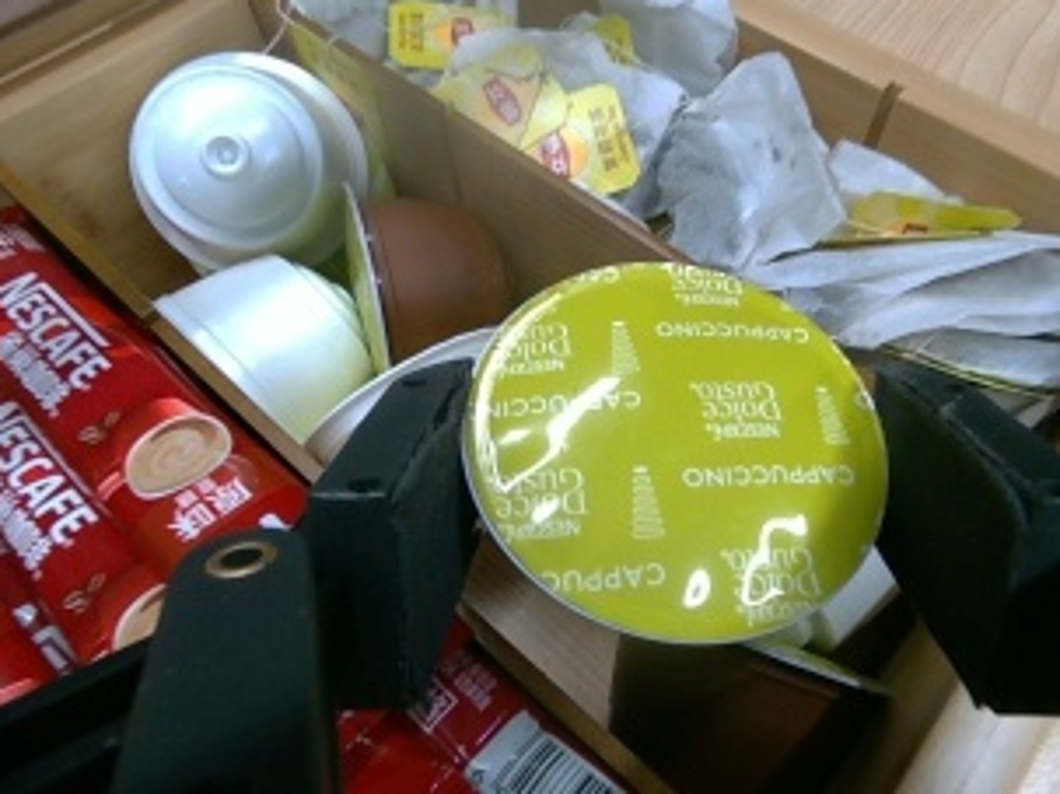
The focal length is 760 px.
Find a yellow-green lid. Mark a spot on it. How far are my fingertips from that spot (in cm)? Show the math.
Where the fingertips would meet: at (663, 425), depth ≈ 11.4 cm
Yellow-green lid: at (676, 452), depth ≈ 8.0 cm
Forward = object depth - fingertip depth = 8.0 - 11.4 = -3.4 cm
Right of the fingertips ≈ -0.1 cm
Down from the fingertips ≈ 0.1 cm
Straight-line distance = √(forward² + right² + down²) = √((-3.4)² + (-0.1)² + 0.1²) = 3.4 cm
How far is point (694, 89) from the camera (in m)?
0.187
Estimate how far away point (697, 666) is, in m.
0.123
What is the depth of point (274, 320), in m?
0.155
